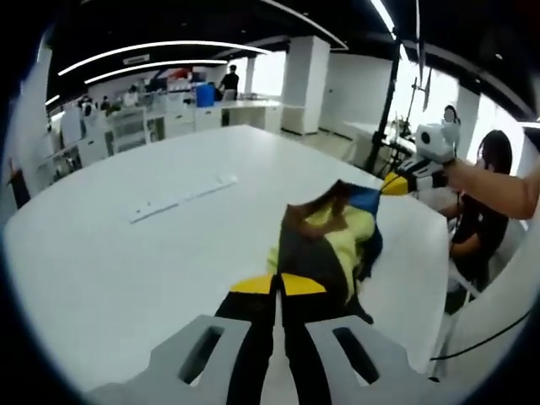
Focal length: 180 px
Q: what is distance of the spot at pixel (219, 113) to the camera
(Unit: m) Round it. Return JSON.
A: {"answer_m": 2.2}
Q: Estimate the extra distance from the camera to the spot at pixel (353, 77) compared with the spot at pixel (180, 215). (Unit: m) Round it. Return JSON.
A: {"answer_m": 3.0}
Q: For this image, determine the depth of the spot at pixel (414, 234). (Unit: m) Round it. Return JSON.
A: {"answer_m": 0.3}
